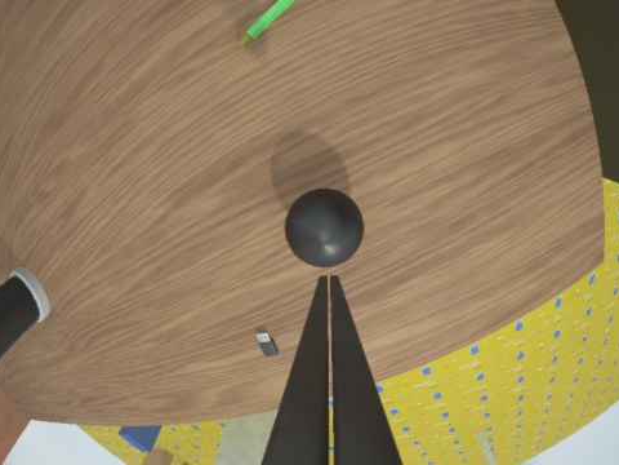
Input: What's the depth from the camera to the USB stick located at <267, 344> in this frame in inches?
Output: 11.0
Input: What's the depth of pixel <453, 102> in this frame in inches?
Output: 7.6
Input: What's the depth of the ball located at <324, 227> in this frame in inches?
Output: 7.1
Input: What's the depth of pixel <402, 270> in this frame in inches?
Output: 9.8
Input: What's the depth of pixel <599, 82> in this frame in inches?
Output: 10.4
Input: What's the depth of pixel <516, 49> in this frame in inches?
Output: 6.5
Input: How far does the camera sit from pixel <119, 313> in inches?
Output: 11.6
